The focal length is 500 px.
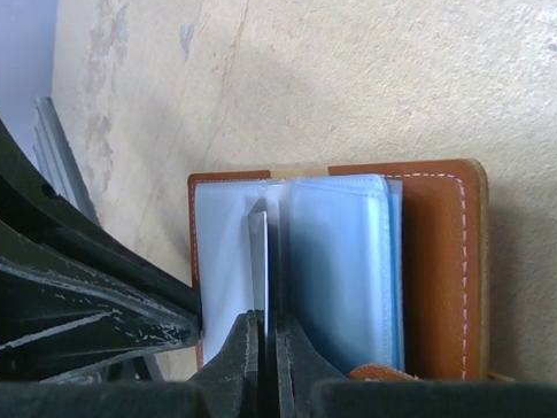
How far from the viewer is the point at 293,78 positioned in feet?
0.564

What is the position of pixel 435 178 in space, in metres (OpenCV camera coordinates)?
(0.034, -0.007, 0.109)

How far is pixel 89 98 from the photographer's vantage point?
416 millimetres

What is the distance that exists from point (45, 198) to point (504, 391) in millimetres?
197

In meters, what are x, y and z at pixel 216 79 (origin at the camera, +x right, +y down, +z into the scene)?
(-0.027, -0.057, 0.220)

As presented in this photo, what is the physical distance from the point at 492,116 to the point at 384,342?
0.056 m

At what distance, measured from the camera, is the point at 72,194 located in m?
0.436

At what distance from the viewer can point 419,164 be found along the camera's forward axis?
0.374 feet

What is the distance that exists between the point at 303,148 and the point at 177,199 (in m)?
0.113

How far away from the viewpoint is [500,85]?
0.355ft

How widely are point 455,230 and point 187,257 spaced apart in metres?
0.172

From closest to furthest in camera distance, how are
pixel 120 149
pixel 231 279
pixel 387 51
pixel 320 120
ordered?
pixel 387 51 → pixel 320 120 → pixel 231 279 → pixel 120 149

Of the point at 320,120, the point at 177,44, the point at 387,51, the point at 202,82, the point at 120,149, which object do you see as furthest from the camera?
the point at 120,149

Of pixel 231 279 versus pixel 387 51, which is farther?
pixel 231 279

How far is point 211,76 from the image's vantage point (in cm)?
22.4

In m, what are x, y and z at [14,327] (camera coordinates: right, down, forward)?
(-0.102, 0.046, 0.191)

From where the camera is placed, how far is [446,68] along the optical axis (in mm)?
120

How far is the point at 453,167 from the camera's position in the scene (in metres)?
0.105

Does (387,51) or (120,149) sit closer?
(387,51)

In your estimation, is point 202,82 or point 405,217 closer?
point 405,217

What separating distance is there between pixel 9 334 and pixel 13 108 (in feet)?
1.537

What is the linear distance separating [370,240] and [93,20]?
36.4 cm

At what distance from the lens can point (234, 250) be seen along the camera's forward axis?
184 millimetres
